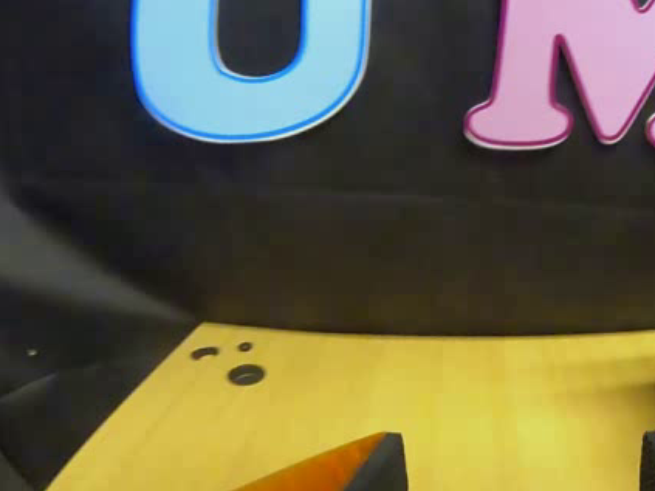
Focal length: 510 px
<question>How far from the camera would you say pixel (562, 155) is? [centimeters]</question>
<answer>49.5</answer>
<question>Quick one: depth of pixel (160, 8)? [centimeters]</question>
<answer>52.2</answer>
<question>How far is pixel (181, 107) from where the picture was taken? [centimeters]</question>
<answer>56.2</answer>
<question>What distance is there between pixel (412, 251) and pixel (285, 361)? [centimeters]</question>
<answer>24.8</answer>
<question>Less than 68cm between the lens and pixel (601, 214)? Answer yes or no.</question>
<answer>Yes.</answer>
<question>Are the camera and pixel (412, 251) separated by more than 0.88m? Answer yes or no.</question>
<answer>No.</answer>
